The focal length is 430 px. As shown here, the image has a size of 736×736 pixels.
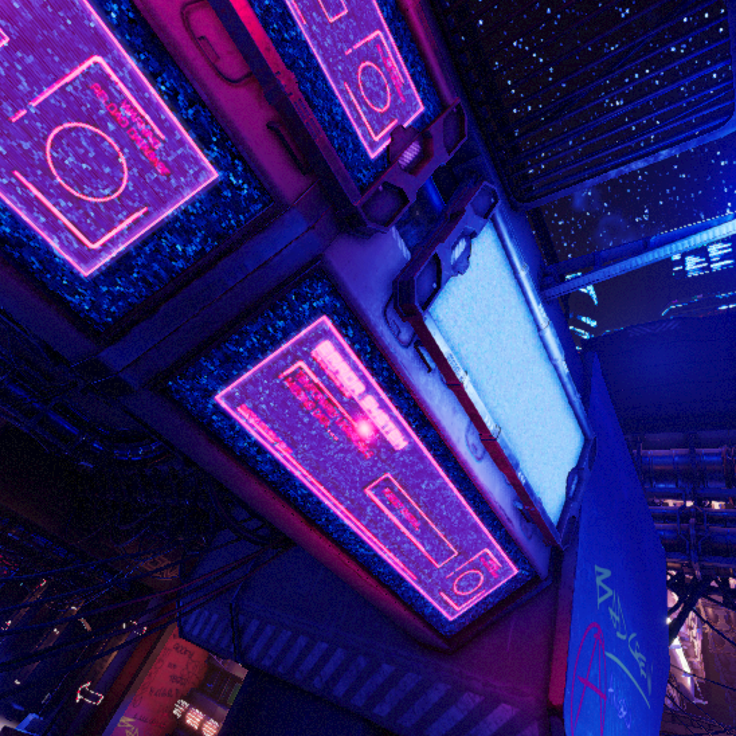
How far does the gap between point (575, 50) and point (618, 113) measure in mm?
744

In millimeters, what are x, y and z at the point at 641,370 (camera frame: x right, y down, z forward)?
(8928, 99, 13855)

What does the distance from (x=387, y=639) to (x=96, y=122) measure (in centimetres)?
623

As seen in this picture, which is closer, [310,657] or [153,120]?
[153,120]

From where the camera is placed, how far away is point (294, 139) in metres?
2.52

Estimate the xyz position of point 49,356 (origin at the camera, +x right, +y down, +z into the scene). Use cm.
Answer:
(-437, -14, 600)

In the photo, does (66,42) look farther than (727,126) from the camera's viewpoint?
No

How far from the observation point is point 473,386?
364cm

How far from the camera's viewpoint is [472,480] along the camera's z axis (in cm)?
398

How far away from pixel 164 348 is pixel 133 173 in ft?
3.28

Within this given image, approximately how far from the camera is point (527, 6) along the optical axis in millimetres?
4052

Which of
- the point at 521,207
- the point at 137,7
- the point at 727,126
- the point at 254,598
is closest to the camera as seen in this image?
the point at 137,7

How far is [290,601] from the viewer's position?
7.08m

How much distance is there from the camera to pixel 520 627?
4.90 meters

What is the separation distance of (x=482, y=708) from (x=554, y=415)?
345 centimetres

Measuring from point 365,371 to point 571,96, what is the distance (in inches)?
140

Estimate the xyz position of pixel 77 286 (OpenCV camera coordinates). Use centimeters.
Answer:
(-170, -47, 258)

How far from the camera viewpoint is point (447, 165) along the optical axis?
5124 millimetres

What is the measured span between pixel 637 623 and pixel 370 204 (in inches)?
336

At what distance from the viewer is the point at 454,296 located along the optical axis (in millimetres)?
3480

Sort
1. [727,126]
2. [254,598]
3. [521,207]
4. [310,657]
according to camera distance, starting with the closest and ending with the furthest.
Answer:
[727,126] → [521,207] → [310,657] → [254,598]

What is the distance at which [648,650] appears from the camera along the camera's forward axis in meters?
7.63

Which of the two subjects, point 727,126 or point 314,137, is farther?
point 727,126
